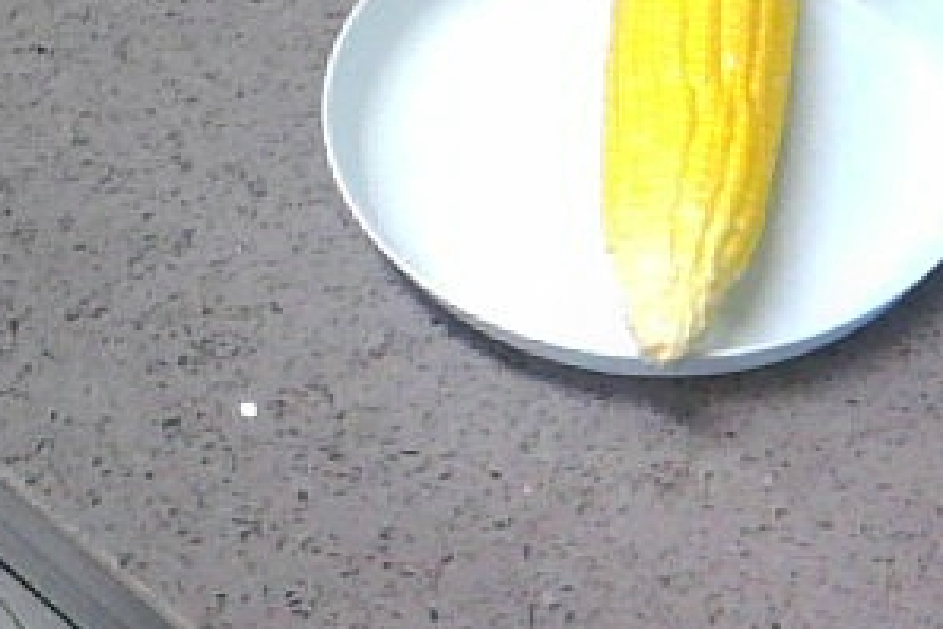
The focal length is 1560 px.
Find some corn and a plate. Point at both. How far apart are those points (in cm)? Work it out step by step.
Corn: at (703, 23), depth ≈ 39.7 cm
Plate: at (465, 68), depth ≈ 45.0 cm
Difference in the image plane ≈ 6.9 cm
Depth difference = 45.0 − 39.7 = 5.3 cm
Straight-line distance = √(difference in the image plane² + depth difference²) = √(6.9² + 5.3²) = 8.7 cm
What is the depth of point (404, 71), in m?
0.44
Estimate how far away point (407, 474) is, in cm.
37.7
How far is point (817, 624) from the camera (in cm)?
35.8
